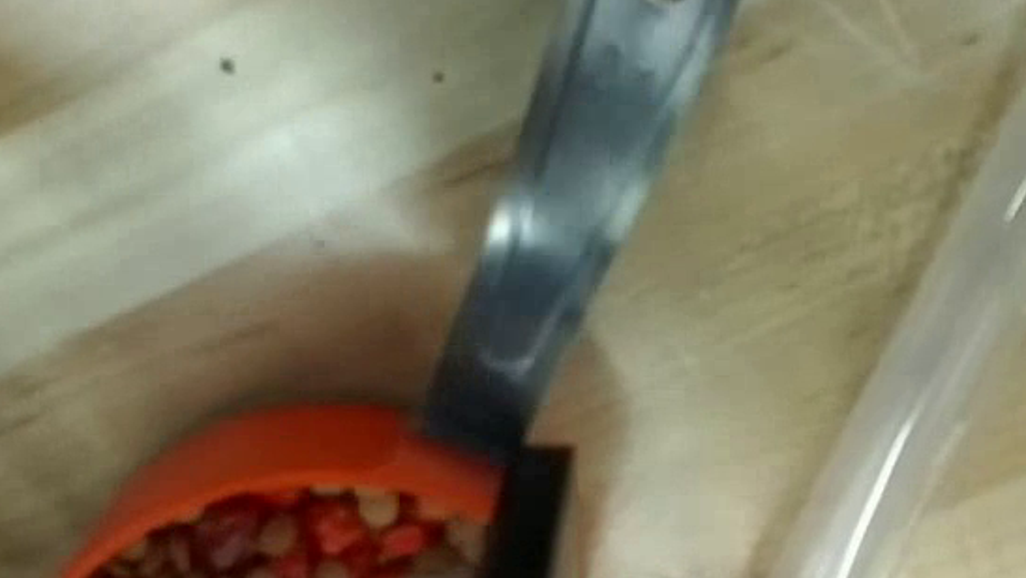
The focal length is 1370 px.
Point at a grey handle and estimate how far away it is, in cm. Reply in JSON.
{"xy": [606, 136], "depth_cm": 16.7}
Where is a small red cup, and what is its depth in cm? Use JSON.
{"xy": [287, 436], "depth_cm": 17.7}
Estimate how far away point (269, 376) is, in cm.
18.7
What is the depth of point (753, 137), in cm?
17.6
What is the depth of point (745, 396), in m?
0.192
